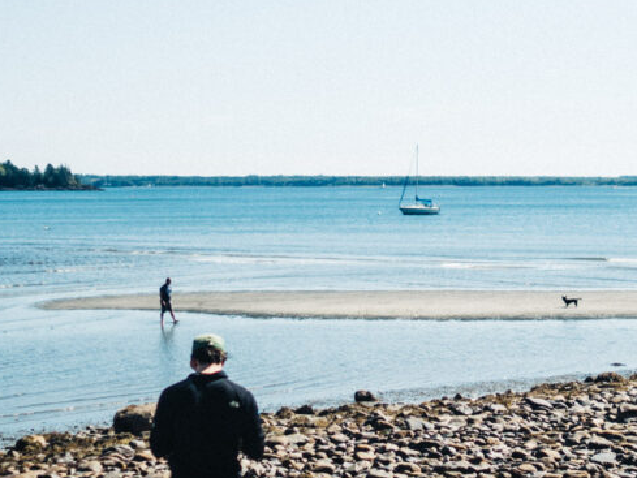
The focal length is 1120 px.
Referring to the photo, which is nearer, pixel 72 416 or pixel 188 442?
pixel 188 442

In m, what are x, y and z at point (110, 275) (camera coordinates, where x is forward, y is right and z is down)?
(62.94, -11.06, 2.08)

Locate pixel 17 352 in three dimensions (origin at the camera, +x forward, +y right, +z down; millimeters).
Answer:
(33158, -8400, 3271)

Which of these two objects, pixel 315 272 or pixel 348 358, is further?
pixel 315 272

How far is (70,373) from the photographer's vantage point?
2931 centimetres

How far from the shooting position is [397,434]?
18798 mm

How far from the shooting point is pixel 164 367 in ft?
98.3

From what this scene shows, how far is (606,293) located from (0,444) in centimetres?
3338

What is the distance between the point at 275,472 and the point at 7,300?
34786 millimetres

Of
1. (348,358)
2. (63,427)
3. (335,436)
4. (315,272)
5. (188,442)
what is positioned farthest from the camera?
(315,272)

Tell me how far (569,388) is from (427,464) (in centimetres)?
854

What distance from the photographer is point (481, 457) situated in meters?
16.5

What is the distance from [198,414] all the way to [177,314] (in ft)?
115

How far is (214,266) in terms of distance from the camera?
2729 inches

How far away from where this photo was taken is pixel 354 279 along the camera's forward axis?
5849 cm

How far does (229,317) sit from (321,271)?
74.0ft

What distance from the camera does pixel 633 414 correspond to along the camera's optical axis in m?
19.5

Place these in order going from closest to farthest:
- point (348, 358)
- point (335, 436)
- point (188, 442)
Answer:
point (188, 442) → point (335, 436) → point (348, 358)

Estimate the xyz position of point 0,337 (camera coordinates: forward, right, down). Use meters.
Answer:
(36.31, -9.68, 3.13)

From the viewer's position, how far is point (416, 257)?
75.8m

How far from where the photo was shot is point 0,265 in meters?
70.1

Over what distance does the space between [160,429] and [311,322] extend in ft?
104
